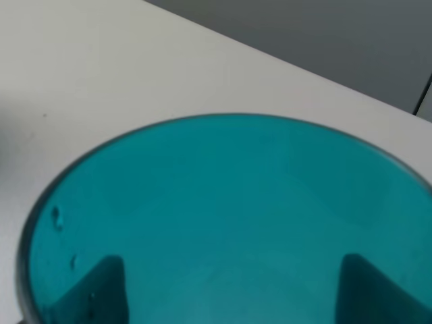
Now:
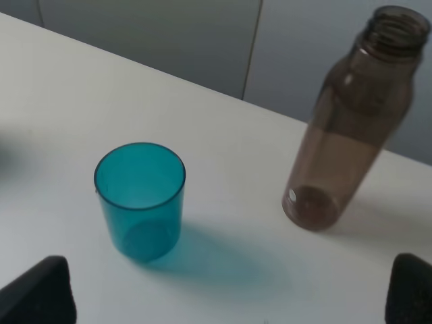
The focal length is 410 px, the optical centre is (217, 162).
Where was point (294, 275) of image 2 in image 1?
out of view
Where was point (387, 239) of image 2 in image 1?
out of view
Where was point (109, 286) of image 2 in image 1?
out of view
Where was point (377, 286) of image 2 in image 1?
out of view
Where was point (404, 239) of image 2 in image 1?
out of view
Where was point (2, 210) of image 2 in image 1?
out of view
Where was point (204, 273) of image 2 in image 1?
out of view
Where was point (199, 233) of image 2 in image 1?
out of view
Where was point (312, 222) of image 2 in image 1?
out of view
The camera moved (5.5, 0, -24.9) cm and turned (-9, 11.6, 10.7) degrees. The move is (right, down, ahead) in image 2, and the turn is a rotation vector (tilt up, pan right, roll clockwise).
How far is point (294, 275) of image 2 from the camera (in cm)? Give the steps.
Same point in image 1: out of view, so can't triangulate
Depth by eye: about 38.4 cm
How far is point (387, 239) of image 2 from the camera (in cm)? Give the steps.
Same point in image 1: out of view, so can't triangulate
Depth by eye: about 41.9 cm
